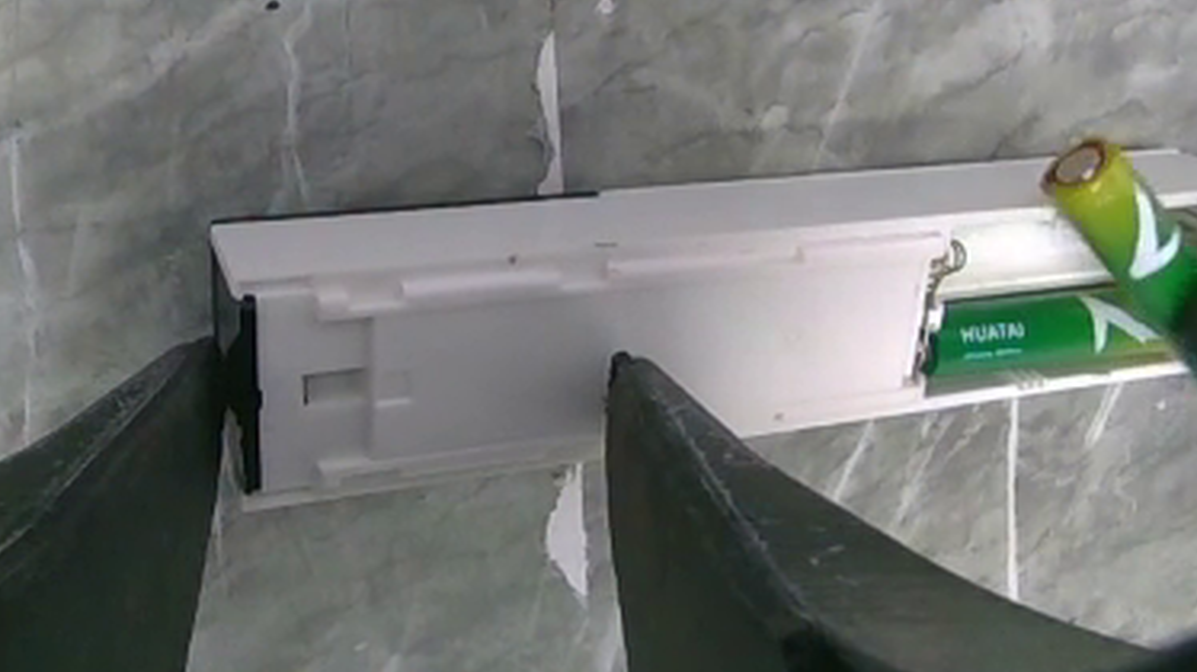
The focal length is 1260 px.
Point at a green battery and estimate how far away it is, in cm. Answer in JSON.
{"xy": [1060, 331], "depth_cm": 17.4}
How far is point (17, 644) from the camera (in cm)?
8.2
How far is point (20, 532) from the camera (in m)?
0.089
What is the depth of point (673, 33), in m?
0.165
